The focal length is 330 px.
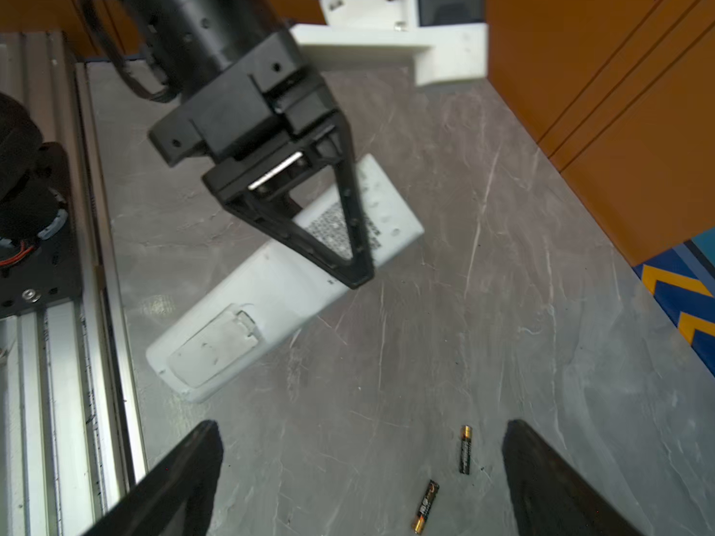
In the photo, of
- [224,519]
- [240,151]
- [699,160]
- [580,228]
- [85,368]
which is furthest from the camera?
[580,228]

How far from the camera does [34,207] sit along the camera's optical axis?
0.332 meters

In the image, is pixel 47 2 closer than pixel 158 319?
No

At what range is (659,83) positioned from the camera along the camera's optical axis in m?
0.451

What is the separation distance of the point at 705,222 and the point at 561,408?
0.341m

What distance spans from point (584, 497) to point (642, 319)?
578mm

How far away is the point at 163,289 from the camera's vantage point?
0.365m

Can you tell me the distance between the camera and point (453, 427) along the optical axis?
1.208 feet

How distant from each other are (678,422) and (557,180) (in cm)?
38.3

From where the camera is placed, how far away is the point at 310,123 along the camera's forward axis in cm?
12.7

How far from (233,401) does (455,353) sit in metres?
0.254

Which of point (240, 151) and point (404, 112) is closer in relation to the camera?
point (240, 151)

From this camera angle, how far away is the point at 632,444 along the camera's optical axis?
40.4cm

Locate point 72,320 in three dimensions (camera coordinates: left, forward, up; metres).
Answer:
(0.285, 0.338, -0.048)

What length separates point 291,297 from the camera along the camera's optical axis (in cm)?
18.4

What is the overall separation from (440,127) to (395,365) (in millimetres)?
408

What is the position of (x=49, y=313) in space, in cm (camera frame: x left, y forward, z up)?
(30.6, 33.6, -4.2)

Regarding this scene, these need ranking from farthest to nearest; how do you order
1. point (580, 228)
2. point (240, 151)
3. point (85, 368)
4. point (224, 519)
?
point (580, 228)
point (85, 368)
point (224, 519)
point (240, 151)

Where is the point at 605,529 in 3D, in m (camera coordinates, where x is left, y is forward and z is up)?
(-0.046, 0.061, -0.045)

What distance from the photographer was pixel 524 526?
8.8 centimetres

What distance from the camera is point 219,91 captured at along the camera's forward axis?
4.50 inches

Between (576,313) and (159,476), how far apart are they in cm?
53.5

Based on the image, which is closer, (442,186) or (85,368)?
(85,368)
